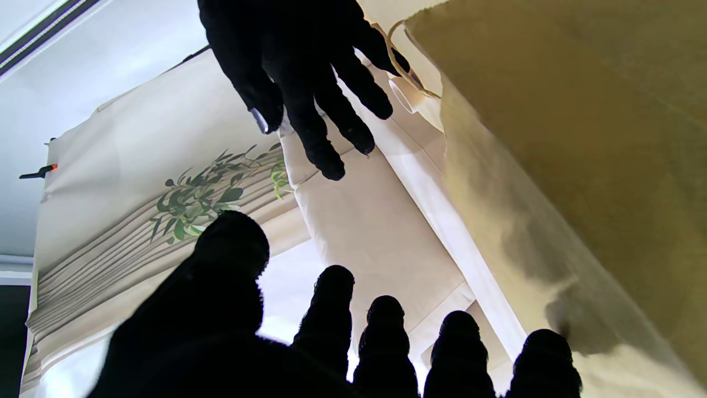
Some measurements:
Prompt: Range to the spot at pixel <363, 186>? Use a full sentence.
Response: The z-distance from the camera to the spot at pixel <363, 186> is 0.589 metres.

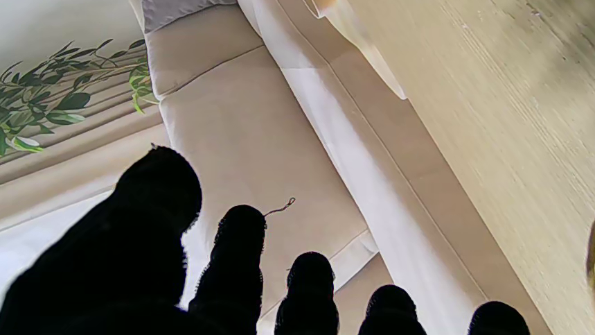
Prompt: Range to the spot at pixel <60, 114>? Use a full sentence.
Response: The z-distance from the camera to the spot at pixel <60, 114> is 0.574 metres.

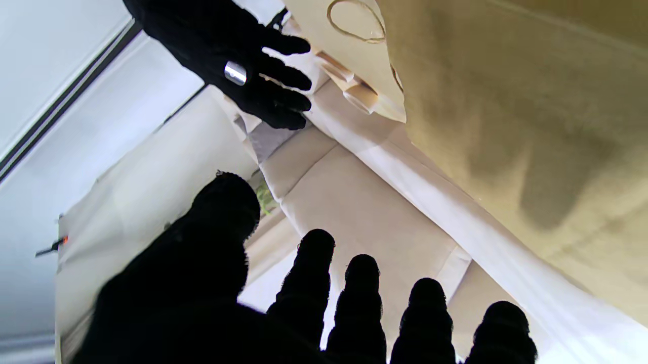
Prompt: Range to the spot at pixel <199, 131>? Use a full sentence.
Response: The z-distance from the camera to the spot at pixel <199, 131> is 1.194 metres.

